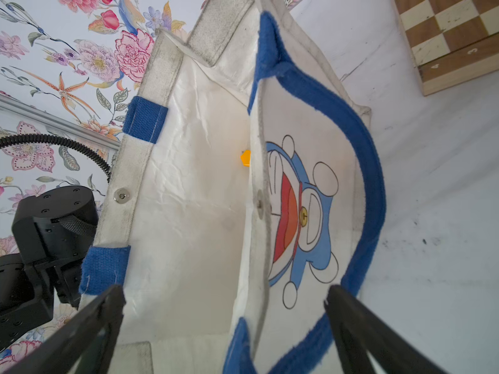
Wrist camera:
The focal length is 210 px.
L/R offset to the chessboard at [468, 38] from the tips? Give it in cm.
Right by 23.8 cm.
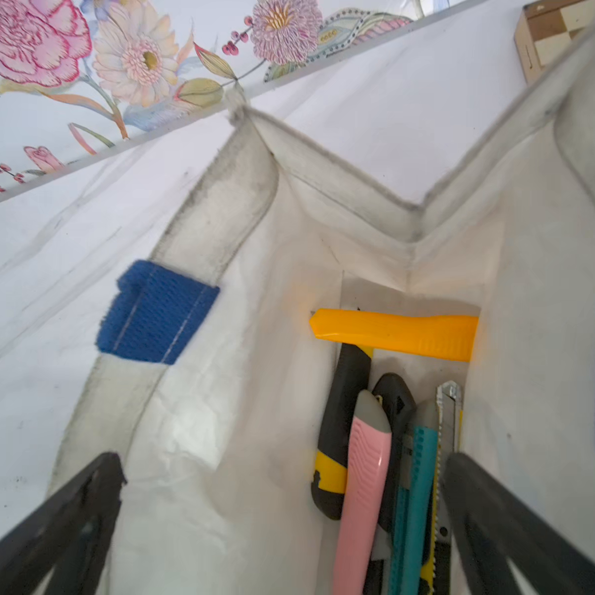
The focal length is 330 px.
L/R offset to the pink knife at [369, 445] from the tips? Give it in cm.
Right by 6.6 cm.
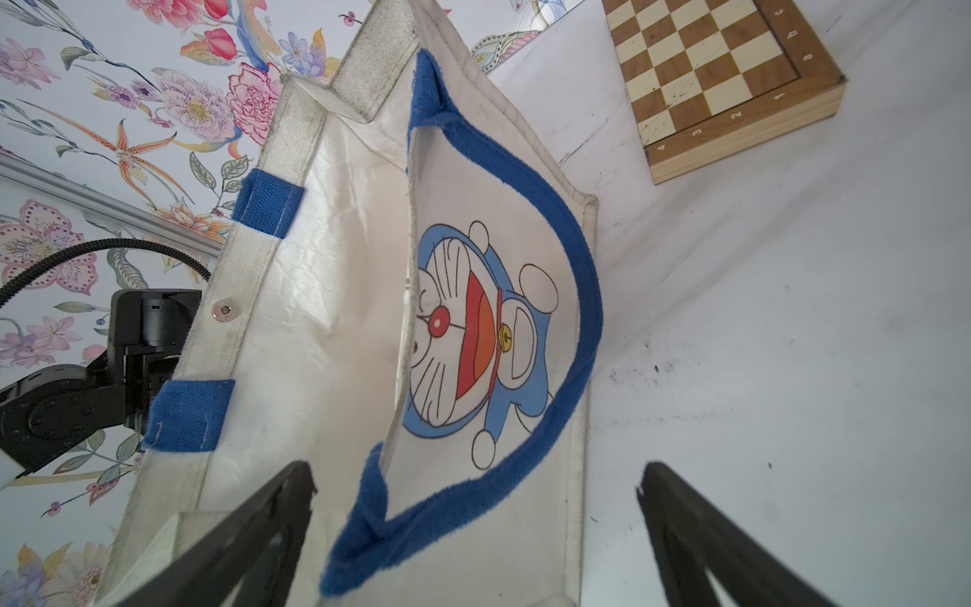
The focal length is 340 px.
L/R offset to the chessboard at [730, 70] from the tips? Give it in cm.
Right by 20.2 cm.
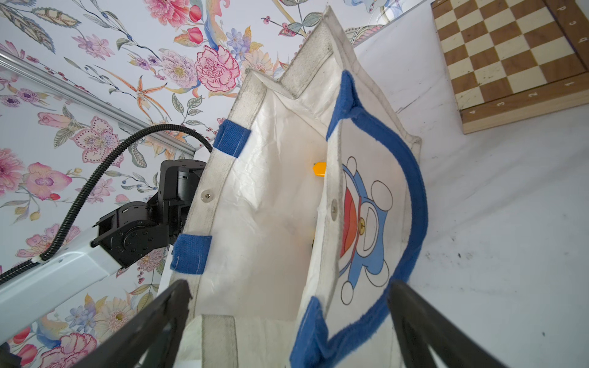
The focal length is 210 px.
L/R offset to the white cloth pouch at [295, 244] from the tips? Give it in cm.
Right by 1.0 cm.
